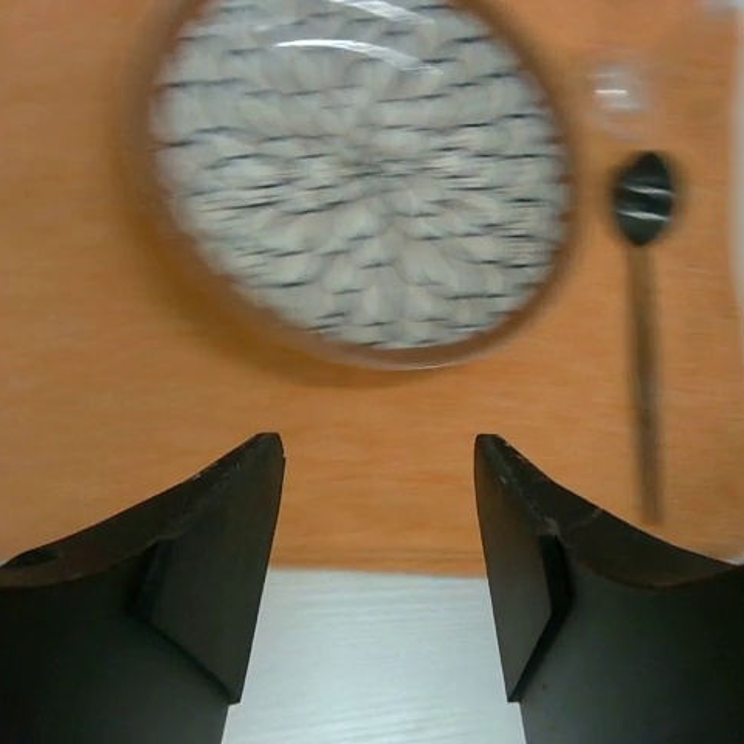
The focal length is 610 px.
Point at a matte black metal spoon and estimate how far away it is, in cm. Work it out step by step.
Location: (645, 189)
Edge pixels: (644, 152), (644, 520)
Span in the image = 520 - 152 = 368 px
Actual span ≈ 21.0 cm
Depth = focal length × actual span / span in the image = 610 × 21.0 / 368 = 34.8 cm
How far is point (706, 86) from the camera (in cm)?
37.6
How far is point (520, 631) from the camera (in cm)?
9.9
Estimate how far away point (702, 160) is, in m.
0.37
